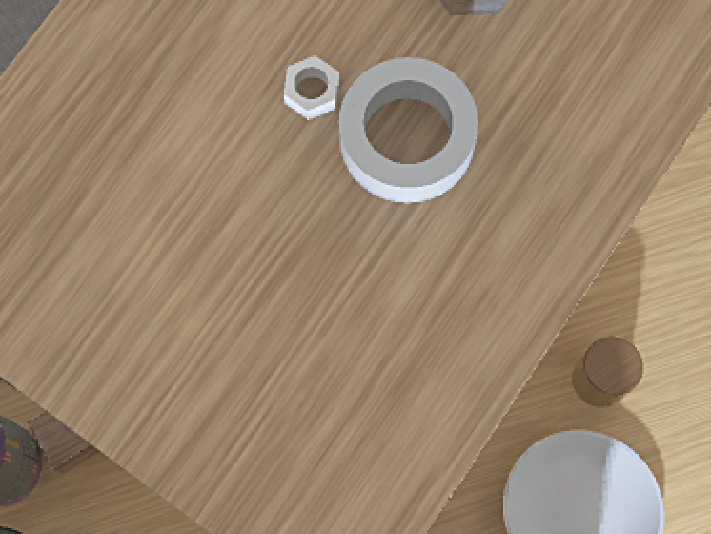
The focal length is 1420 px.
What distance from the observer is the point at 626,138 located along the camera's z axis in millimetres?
531

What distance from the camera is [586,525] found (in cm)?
109.2

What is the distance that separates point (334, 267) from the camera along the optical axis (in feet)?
1.708

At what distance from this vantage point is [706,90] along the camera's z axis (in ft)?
1.755

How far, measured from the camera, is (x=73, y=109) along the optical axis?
536 millimetres

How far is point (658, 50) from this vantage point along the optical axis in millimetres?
539

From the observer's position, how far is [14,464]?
102.4 cm

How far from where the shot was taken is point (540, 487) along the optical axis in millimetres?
1098
